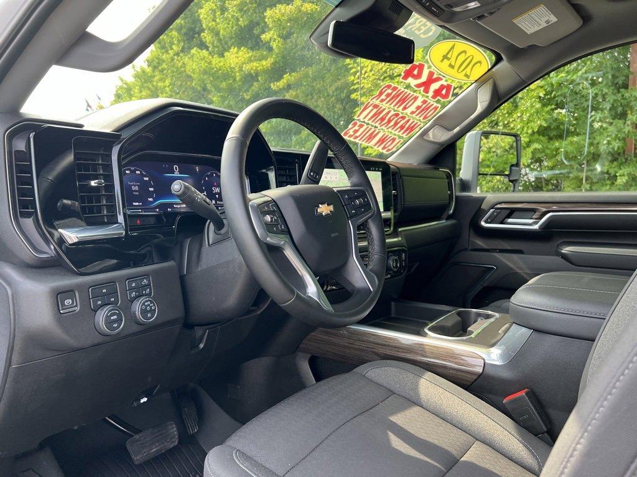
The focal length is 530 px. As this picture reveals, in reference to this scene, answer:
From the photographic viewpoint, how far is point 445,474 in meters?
1.00

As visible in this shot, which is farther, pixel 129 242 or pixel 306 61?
pixel 306 61

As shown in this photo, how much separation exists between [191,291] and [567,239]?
183cm

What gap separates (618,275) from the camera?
2041 mm

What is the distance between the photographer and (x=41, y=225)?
41.9 inches

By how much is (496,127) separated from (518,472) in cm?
196

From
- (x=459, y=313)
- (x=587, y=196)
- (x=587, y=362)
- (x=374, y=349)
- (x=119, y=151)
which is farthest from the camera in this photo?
(x=587, y=196)

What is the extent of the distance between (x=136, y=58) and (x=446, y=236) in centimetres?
191

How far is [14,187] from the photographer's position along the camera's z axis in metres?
1.03

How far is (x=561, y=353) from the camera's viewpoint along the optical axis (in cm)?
143

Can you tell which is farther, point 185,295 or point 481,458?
point 185,295

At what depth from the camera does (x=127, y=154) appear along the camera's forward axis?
1278mm

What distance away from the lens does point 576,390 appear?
1.40 m

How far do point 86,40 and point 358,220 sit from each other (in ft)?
2.39

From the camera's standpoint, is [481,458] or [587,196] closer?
[481,458]

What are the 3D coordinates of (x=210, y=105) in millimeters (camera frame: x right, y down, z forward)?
(-292, -359, 1431)

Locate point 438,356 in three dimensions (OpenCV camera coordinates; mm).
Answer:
(354, 349, 1567)

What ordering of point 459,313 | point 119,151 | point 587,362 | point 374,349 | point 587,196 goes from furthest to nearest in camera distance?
point 587,196 → point 459,313 → point 374,349 → point 119,151 → point 587,362

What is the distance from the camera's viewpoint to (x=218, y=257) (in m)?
1.25

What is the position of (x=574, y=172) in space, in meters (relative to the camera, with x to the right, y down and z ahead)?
(1.17, -0.30, 2.43)

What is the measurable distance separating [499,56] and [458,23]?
1.49 feet

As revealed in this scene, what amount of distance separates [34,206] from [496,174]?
2234 mm

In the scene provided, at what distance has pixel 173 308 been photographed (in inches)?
50.0
